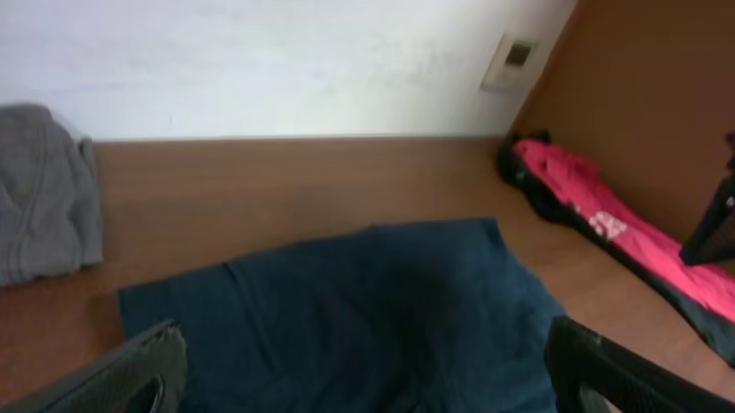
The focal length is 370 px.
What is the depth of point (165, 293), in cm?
33.1
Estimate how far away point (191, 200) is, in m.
0.48
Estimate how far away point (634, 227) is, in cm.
73.0
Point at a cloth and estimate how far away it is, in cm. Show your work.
Location: (386, 319)
Edge pixels: (122, 316), (554, 316)
Apparent size = 554 - 122 = 432 px
Actual size ≈ 48.7 cm
Depth = focal length × actual size / apparent size = 370 × 48.7 / 432 = 41.7 cm
